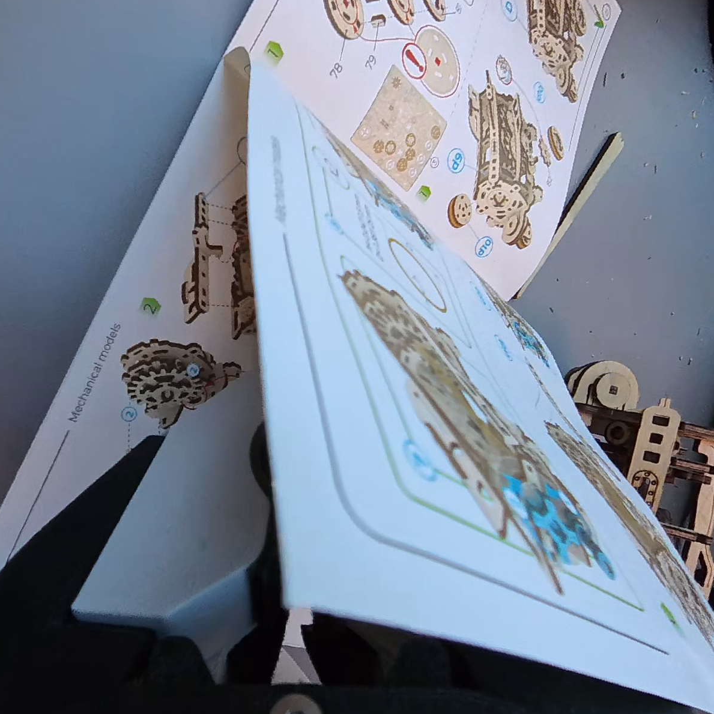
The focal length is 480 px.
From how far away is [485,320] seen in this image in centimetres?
14.6

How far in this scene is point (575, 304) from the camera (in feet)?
0.812

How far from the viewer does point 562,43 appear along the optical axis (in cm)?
22.4

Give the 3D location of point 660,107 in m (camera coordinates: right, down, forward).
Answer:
(0.153, -0.126, 0.277)

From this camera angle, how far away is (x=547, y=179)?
0.210 m

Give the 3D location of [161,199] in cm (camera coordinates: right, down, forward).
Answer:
(-5.1, -4.0, 12.2)

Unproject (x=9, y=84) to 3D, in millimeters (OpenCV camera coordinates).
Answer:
(-79, -61, 106)

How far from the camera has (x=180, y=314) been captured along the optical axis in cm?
12.8

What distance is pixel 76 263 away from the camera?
116 millimetres

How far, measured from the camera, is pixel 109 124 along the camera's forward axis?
0.119m

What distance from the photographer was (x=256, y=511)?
77 millimetres

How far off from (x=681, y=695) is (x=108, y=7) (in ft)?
0.560

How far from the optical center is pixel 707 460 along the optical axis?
192 mm
